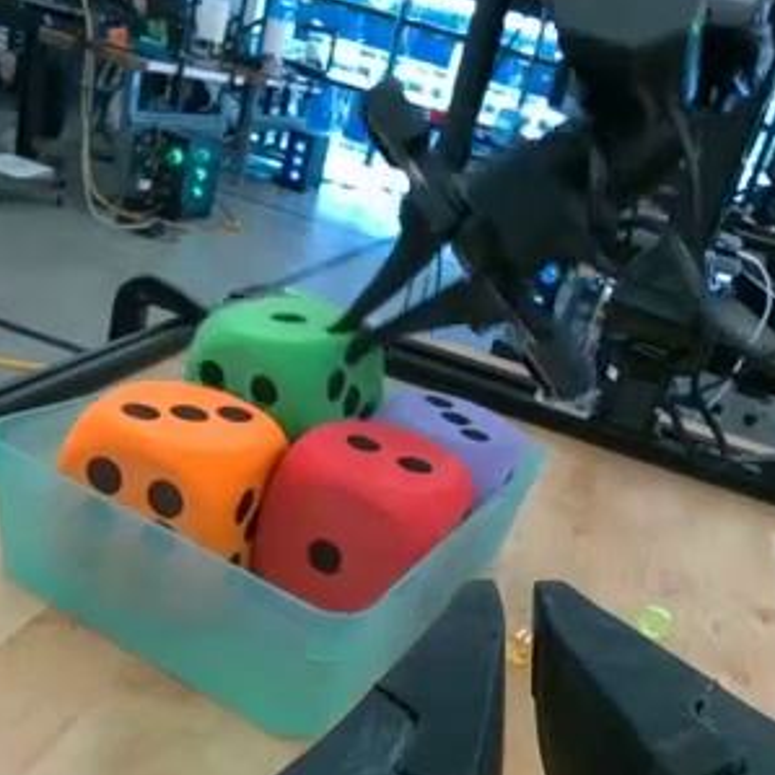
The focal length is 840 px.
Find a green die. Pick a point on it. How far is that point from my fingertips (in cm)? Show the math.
Where the fingertips would meet: pixel (515, 610), depth ≈ 11.0 cm
Green die: pixel (281, 356), depth ≈ 41.1 cm
Ahead = object depth - fingertip depth = 41.1 - 11.0 = 30.1 cm
Right of the fingertips ≈ -8.6 cm
Down from the fingertips ≈ -7.1 cm
Straight-line distance = √(ahead² + right² + down²) = √(30.1² + (-8.6)² + (-7.1)²) = 32.1 cm
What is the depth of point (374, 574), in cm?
35.9
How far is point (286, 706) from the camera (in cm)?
32.0
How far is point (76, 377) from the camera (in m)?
0.551
